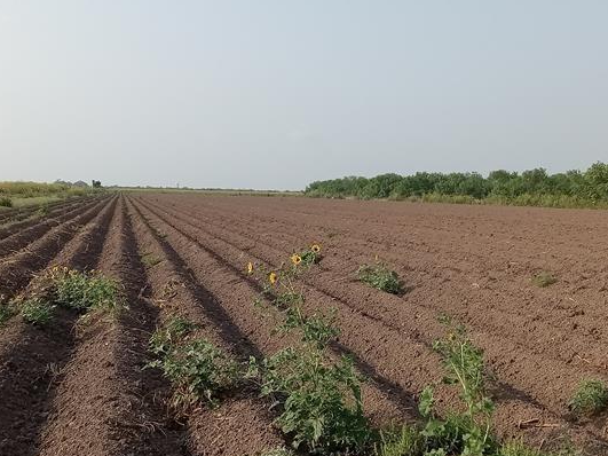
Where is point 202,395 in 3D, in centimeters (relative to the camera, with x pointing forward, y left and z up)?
(501, 72, -119)

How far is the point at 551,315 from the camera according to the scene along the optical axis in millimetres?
7537

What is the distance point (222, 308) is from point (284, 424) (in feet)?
15.3

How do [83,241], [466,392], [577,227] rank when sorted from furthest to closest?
[577,227]
[83,241]
[466,392]

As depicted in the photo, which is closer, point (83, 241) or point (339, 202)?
point (83, 241)

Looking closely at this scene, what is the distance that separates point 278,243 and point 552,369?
38.1ft

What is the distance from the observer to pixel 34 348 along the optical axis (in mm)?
6378

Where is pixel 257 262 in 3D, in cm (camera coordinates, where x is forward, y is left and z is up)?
(1287, 86, -63)

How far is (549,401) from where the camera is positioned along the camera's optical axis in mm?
5183

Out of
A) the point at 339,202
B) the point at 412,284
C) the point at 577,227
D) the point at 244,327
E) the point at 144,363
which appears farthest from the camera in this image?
the point at 339,202

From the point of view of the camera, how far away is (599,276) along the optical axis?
976 cm

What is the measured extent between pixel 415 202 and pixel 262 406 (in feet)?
179

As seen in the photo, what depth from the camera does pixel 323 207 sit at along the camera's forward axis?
42136 millimetres

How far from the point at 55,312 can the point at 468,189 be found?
63355 mm

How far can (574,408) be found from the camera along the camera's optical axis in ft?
16.4

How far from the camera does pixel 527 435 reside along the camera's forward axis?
4411 millimetres

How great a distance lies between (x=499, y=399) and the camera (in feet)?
16.9

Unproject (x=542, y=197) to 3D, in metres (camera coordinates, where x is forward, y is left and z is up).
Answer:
(47.76, -15.87, 2.02)

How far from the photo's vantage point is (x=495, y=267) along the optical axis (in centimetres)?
1115

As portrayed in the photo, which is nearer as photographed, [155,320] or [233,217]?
[155,320]

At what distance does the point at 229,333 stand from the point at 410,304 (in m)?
2.43

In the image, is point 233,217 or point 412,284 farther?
point 233,217

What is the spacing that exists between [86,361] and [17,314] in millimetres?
1885
